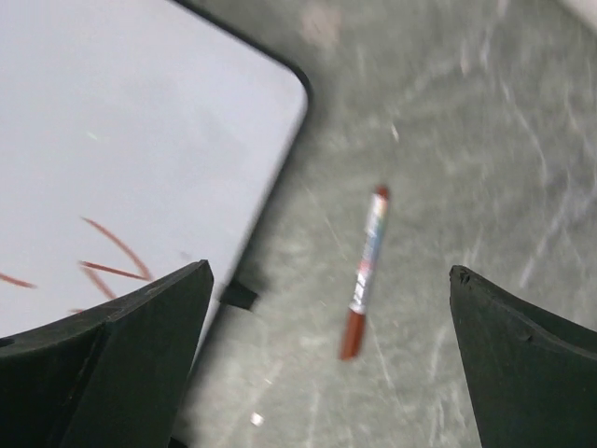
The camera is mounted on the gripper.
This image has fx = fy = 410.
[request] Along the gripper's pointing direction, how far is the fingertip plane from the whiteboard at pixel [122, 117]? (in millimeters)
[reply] Estimated 127 mm.
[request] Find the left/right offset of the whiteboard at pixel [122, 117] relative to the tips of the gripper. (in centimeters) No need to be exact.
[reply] Close to 13 cm left.
